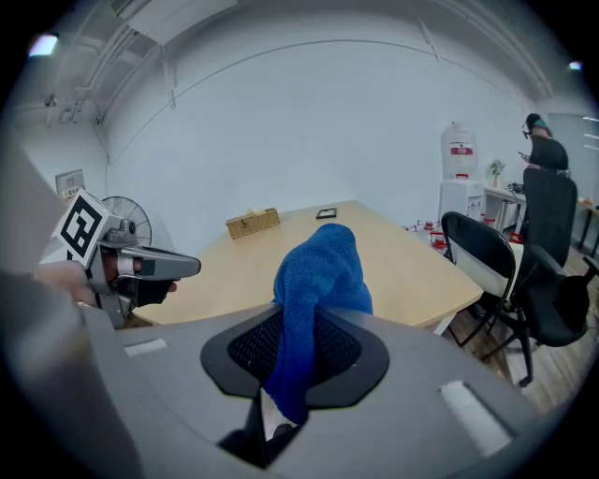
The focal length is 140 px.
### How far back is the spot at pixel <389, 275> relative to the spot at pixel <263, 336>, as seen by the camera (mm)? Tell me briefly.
The spot at pixel <389, 275> is farther by 204 mm.

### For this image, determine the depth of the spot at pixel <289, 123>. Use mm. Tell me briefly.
I'd estimate 882 mm.

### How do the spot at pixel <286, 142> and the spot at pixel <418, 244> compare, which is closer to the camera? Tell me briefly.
Closer: the spot at pixel <418, 244>

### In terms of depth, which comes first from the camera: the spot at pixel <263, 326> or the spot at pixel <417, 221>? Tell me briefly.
It looks like the spot at pixel <263, 326> is nearer.

